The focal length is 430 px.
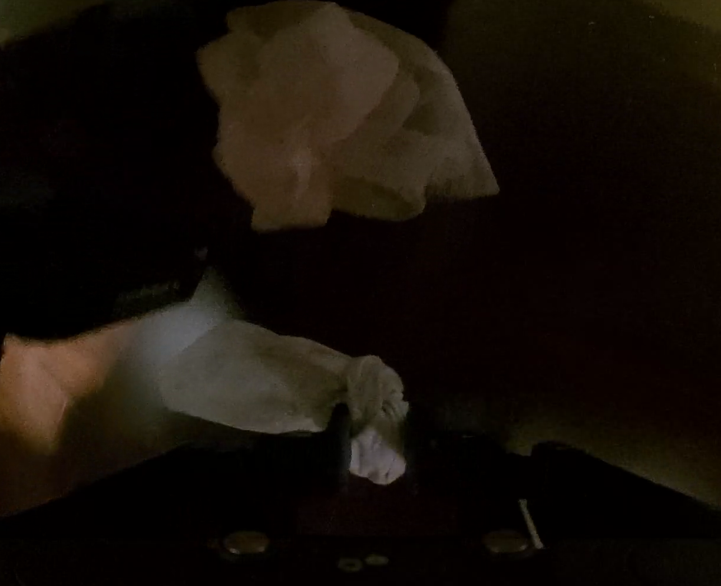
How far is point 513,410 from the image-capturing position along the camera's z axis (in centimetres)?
18.8

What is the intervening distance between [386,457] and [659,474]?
14.3 cm

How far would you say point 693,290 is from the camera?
0.18 meters

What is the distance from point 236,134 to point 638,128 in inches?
8.82

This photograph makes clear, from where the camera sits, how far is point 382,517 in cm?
18.6

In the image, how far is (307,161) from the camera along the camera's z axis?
192mm

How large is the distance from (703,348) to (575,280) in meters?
0.08

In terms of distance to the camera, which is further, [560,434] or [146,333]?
[146,333]

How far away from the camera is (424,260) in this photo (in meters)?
0.22

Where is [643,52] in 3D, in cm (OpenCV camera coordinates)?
(19.4, -17.1, 22.3)

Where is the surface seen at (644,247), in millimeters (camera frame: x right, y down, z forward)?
(147, -25, 193)

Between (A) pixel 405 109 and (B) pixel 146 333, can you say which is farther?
(B) pixel 146 333

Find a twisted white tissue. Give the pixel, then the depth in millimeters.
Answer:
(281,378), 145 millimeters

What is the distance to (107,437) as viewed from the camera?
0.765 ft

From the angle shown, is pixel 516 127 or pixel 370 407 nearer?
pixel 370 407

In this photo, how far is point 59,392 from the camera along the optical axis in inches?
10.00

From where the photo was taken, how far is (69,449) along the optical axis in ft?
0.78

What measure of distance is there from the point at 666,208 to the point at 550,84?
104mm
